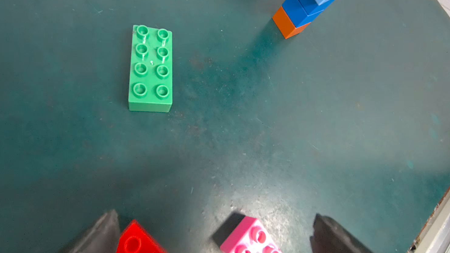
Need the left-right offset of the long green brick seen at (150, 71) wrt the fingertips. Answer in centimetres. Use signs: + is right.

-5.0

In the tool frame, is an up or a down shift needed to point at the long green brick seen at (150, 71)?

up

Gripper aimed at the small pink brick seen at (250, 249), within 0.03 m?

no

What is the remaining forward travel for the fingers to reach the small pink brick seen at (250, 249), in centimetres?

2.2

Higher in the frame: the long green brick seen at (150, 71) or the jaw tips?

the long green brick seen at (150, 71)

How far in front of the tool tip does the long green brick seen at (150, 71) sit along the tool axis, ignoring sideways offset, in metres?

0.092

